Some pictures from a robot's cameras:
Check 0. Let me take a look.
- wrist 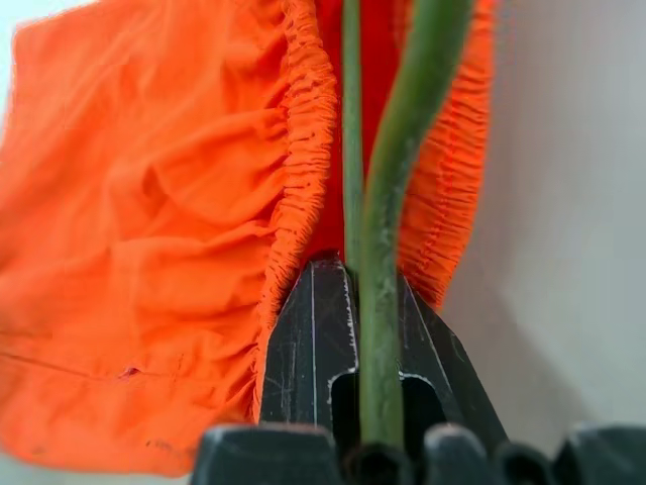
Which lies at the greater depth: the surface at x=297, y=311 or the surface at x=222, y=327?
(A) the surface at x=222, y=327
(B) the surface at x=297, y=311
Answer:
(A) the surface at x=222, y=327
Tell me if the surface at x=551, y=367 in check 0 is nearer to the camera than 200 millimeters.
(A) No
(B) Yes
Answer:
(B) Yes
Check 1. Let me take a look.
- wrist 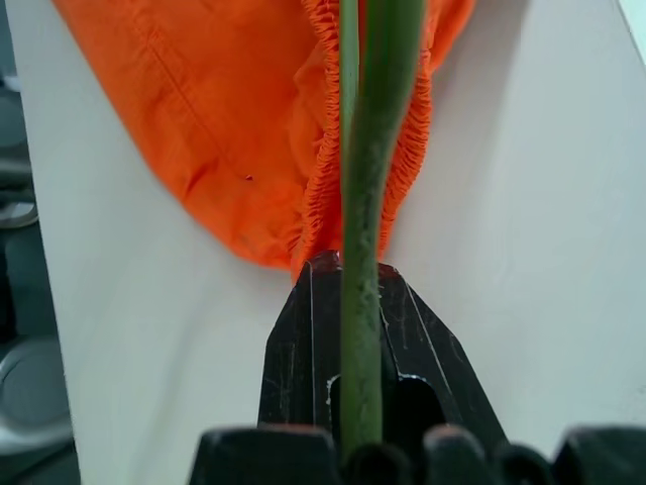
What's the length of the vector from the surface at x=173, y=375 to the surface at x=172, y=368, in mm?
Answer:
3 millimeters
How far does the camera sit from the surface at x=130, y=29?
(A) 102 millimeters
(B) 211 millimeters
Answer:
(B) 211 millimeters
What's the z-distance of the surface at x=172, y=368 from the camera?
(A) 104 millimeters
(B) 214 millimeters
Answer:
(B) 214 millimeters
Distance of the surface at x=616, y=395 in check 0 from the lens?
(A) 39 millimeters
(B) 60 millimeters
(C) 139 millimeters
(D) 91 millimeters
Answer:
(D) 91 millimeters
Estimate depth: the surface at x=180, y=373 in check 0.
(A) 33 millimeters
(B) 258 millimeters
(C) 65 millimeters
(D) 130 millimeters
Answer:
(D) 130 millimeters
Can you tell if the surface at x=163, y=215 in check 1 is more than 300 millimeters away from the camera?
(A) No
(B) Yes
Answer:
(A) No
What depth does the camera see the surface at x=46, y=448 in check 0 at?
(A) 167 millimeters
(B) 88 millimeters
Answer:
(A) 167 millimeters
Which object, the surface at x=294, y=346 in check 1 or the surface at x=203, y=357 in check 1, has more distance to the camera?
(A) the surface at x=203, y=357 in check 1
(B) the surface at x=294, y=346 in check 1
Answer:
(A) the surface at x=203, y=357 in check 1
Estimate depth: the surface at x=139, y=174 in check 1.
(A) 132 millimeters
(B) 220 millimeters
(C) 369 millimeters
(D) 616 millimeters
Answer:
(B) 220 millimeters
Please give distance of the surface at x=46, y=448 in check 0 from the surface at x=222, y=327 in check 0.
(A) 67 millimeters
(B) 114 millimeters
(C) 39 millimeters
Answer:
(B) 114 millimeters
